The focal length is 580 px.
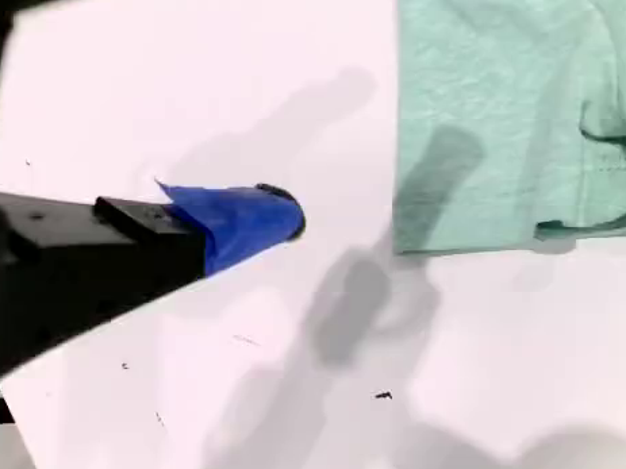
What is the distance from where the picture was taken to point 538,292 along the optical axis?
0.135 m

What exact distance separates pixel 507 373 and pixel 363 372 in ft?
0.138

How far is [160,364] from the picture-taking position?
214 mm

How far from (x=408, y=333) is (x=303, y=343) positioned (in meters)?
0.037

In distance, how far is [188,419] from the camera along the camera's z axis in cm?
20.1

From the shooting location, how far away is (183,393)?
20.4 cm

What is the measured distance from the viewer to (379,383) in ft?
0.523

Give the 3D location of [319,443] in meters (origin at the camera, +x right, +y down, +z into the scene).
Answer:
(0.002, 0.067, 0.169)

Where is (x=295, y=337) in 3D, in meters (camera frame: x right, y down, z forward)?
(-0.005, 0.035, 0.180)

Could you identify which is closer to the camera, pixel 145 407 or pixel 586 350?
pixel 586 350

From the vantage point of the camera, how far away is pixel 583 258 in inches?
5.11

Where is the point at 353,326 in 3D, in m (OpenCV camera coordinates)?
(0.012, 0.029, 0.168)

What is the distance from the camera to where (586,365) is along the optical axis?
12.6cm

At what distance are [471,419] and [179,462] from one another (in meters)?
0.108

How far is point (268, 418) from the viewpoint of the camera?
0.181 m

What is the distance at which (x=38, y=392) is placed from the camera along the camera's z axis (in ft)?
0.843

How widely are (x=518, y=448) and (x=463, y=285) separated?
44 millimetres

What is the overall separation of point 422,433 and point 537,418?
3.1 cm

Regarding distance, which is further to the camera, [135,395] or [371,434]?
[135,395]

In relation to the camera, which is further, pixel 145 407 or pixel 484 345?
pixel 145 407

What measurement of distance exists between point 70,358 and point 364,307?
0.143 meters
